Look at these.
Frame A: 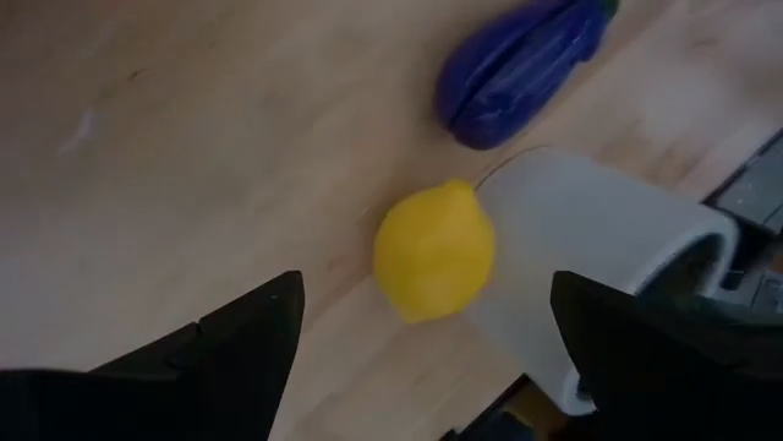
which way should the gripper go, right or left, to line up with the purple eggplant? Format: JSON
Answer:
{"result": "right"}
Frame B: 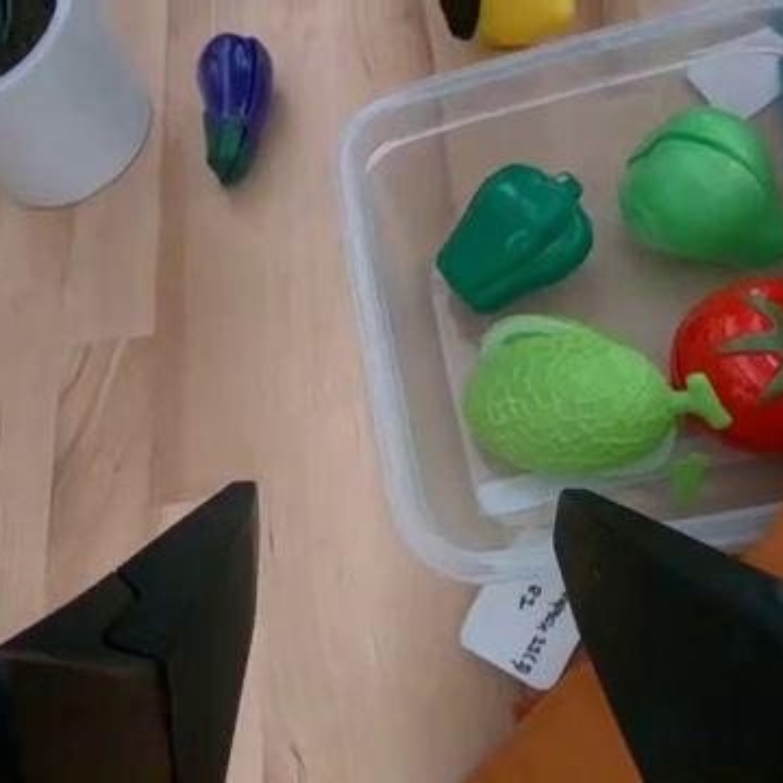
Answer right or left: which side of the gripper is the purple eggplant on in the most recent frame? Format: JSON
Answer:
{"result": "left"}
